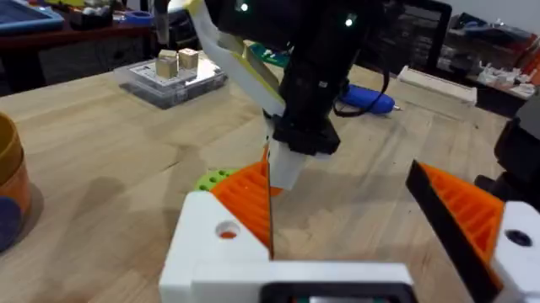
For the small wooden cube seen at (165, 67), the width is 1.5 inches.
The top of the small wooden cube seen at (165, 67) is 2.6 inches above the table.
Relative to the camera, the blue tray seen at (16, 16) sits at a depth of 39.9 inches.
